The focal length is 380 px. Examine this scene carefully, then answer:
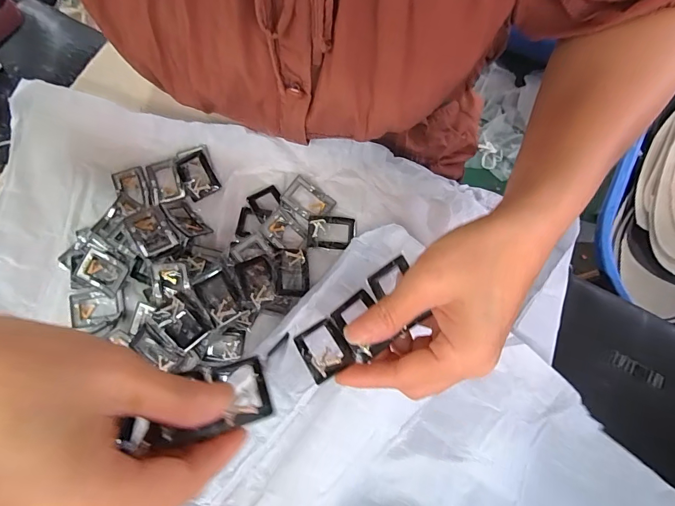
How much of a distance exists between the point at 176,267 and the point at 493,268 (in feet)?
0.773

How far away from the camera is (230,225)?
0.334m

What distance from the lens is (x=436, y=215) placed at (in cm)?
33.1

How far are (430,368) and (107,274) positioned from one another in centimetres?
26.9

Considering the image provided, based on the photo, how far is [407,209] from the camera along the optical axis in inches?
13.04

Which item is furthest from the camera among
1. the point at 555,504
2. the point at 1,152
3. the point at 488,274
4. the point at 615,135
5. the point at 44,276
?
the point at 1,152

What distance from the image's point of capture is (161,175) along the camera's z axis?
0.345m

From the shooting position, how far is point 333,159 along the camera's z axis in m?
0.343

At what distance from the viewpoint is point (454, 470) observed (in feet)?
0.913

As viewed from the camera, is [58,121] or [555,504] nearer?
[555,504]

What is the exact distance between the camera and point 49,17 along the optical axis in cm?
42.1

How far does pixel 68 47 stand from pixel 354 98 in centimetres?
36.8

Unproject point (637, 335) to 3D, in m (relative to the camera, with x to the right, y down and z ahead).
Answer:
(0.263, 0.072, 0.333)

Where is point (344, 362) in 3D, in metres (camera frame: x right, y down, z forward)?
(0.004, 0.065, 0.226)

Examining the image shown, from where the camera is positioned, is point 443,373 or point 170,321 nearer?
point 443,373

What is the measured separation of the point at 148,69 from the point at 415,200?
0.740 feet

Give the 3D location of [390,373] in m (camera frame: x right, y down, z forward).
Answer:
(0.029, 0.065, 0.204)

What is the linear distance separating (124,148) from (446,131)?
317mm

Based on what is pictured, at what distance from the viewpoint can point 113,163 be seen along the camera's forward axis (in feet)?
1.133

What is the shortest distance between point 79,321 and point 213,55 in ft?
0.775

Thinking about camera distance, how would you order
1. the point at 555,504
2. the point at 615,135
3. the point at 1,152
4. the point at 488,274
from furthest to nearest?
the point at 1,152, the point at 555,504, the point at 615,135, the point at 488,274

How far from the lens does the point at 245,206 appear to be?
33.9 centimetres

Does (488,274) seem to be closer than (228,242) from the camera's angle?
Yes
